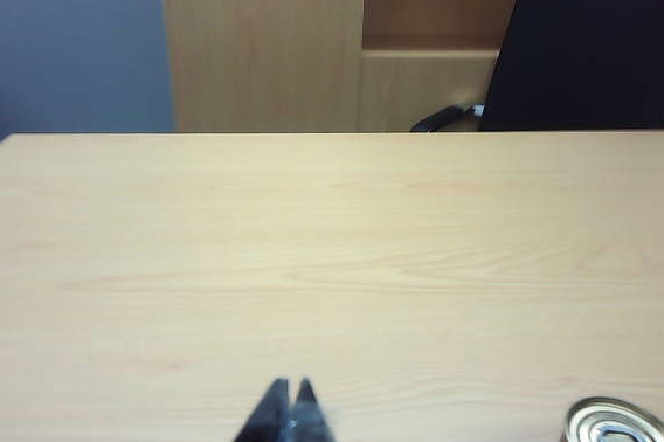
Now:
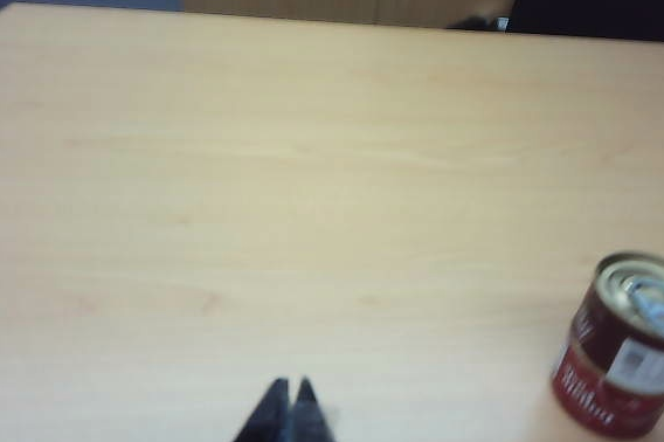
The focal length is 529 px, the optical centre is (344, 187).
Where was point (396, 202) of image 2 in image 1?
[382, 329]
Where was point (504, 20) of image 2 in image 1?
[480, 107]
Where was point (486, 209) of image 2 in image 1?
[470, 330]
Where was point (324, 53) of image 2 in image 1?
[309, 165]
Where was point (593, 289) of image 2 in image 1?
[564, 437]
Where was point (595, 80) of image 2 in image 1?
[567, 176]
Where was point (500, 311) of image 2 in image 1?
out of view
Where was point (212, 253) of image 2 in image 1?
[204, 402]
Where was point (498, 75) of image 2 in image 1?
[475, 177]
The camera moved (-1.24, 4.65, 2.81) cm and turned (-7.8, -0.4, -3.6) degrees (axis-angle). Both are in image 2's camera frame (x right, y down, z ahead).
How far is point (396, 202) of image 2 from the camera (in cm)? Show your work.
Match in image 1: (382, 329)
Lens distortion: small
Corrected for the turn = (382, 329) rotated by (7.8, 0.4, 3.6) degrees = (378, 256)
Parallax in y = 256 - 202 = 54 px
Pixels from centre = 256 - 187 = 69 px
Depth = (focal length · move down - pixels from centre · move ahead) / parallax = (529 · 4.65 - 69 · 2.81) / 54 = (2459.85 - 193.89) / 54 = 2265.96 / 54 = 42.0 cm
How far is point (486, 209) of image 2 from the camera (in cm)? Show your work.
Match in image 1: (470, 330)
Lens distortion: small
Corrected for the turn = (470, 330) rotated by (7.8, 0.4, 3.6) degrees = (464, 263)
Parallax in y = 263 - 209 = 54 px
Pixels from centre = 263 - 187 = 76 px
Depth = (focal length · move down - pixels from centre · move ahead) / parallax = (529 · 4.65 - 76 · 2.81) / 54 = (2459.85 - 213.56) / 54 = 2246.29 / 54 = 41.6 cm
